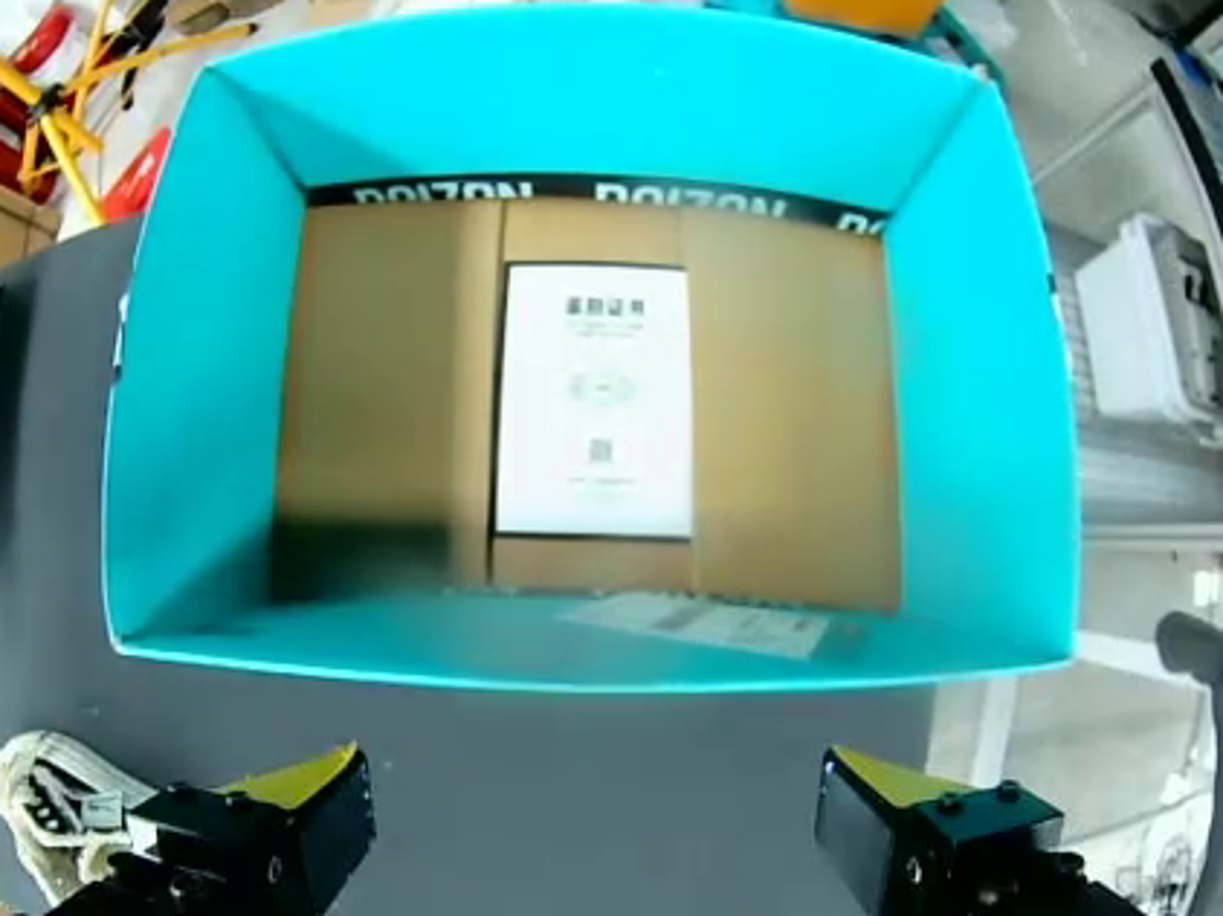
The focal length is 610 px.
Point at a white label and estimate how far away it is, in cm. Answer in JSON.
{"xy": [592, 453], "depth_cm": 34.7}
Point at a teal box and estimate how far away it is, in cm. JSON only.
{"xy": [297, 120], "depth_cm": 24.9}
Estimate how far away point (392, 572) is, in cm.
34.3
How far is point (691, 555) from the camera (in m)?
0.346
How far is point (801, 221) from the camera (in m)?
0.341
